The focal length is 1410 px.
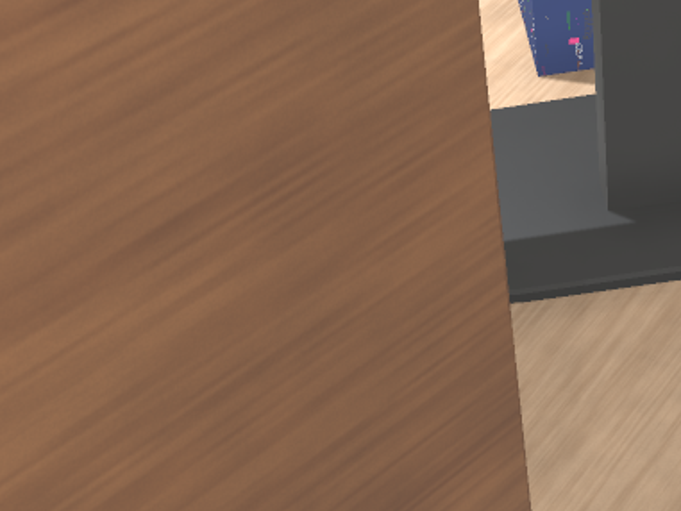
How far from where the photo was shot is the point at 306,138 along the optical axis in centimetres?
30.9

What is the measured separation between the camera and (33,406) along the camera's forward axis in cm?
29.2

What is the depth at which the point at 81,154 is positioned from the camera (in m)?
0.272

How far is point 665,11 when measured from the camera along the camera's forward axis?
0.694m

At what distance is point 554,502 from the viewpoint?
64.0cm

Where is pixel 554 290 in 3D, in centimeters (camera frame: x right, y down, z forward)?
(11.2, 1.8, 73.6)

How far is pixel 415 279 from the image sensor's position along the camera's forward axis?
0.355 m

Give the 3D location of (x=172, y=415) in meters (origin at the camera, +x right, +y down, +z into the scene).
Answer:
(-0.038, 0.036, 0.320)

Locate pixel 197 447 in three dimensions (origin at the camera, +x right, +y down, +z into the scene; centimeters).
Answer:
(-3.3, 4.5, 33.0)

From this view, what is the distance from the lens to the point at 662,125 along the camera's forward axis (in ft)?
2.423

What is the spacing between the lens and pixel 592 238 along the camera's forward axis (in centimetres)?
75.9

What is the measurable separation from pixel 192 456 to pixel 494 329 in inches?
3.91

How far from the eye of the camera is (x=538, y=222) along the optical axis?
2.545ft
